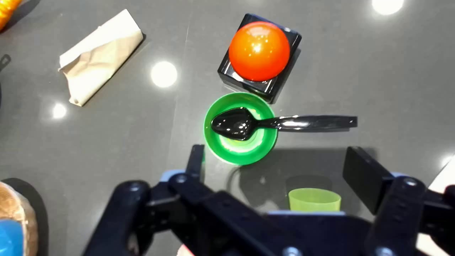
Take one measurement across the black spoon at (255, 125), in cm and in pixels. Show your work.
Actual size ≈ 22.5 cm
Edges: (210, 122), (339, 131)
Size in pixels = √((339 - 210)² + (131 - 122)²) = 129 px
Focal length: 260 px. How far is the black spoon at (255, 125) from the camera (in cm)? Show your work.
Distance from the camera = focal length · actual size / size in pixels = 260 · 22.5 / 129 = 45.3 cm
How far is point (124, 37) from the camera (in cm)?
48.7
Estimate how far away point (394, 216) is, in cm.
8.7
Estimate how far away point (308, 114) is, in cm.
45.9
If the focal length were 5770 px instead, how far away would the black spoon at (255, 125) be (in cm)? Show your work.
Distance from the camera = focal length · actual size / size in pixels = 5770 · 22.5 / 129 = 1006.4 cm
